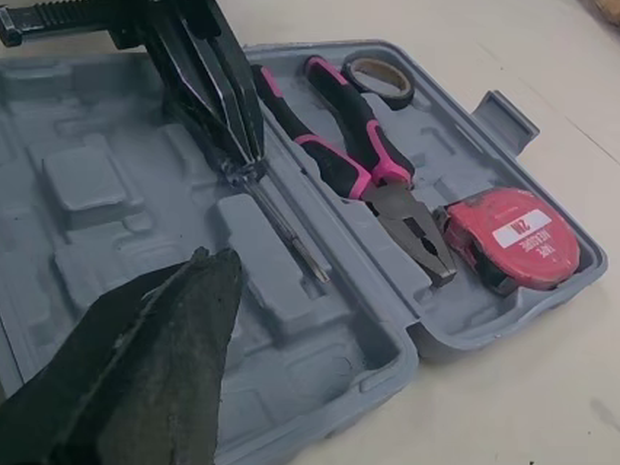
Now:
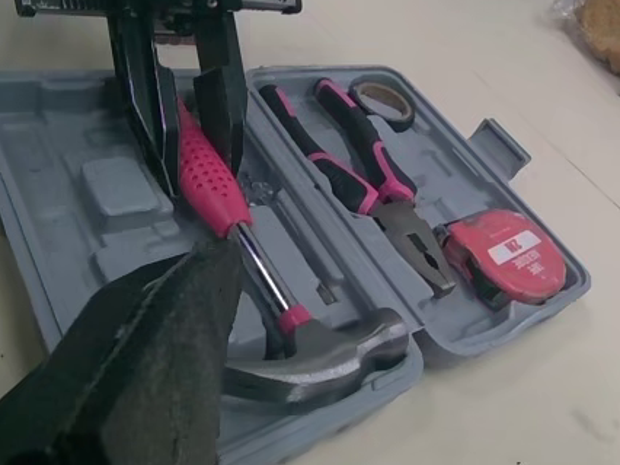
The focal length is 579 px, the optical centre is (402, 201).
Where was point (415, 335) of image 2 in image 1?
[409, 330]
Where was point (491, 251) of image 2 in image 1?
[496, 233]
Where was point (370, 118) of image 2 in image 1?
[364, 96]
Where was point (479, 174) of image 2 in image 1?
[483, 150]
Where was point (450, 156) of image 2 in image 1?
[453, 133]
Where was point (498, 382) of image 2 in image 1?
[506, 375]
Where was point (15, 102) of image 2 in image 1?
out of view
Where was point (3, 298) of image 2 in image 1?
out of view
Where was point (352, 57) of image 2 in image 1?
[347, 32]
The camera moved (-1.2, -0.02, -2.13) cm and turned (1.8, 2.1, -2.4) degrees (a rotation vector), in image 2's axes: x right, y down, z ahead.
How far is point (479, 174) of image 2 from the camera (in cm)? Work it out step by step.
Same point in image 1: (483, 150)
Lens distortion: small
Corrected for the turn = (483, 150) rotated by (-1.8, -2.1, 2.4) degrees = (463, 171)
Shift in x = 463 - 479 = -16 px
Pixels from centre = 463 - 402 = 61 px
Depth = (focal length × move right - pixels from centre × move ahead) / shift = (579 × (-1.2) - 61 × (-2.13)) / (-16) = (-694.8 - (-129.93)) / (-16) = -564.87 / (-16) = 35.3 cm
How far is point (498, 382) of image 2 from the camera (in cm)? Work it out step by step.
Same point in image 1: (506, 375)
Lens distortion: small
Corrected for the turn = (506, 375) rotated by (-1.8, -2.1, 2.4) degrees = (477, 398)
Shift in x = 477 - 498 = -21 px
Pixels from centre = 477 - 402 = 75 px
Depth = (focal length × move right - pixels from centre × move ahead) / shift = (579 × (-1.2) - 75 × (-2.13)) / (-21) = (-694.8 - (-159.75)) / (-21) = -535.05 / (-21) = 25.5 cm
